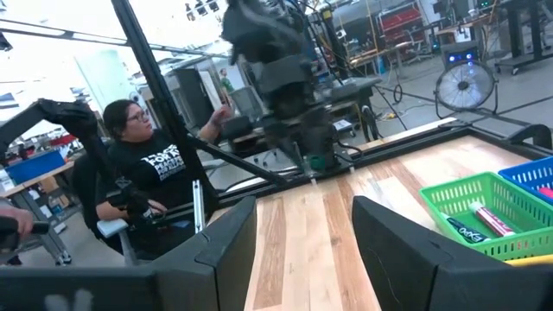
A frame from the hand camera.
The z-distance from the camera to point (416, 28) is 14 feet.
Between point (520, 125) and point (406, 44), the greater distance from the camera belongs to point (406, 44).
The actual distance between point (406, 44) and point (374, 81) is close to 12 feet.
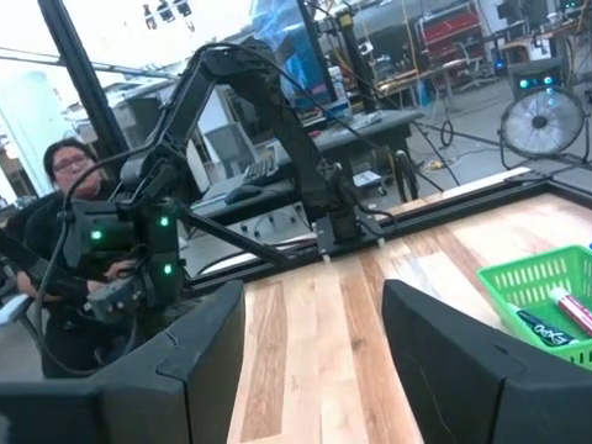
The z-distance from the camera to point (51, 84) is 12 feet.
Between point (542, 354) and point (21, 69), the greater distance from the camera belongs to point (21, 69).
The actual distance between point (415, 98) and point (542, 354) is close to 16 feet.
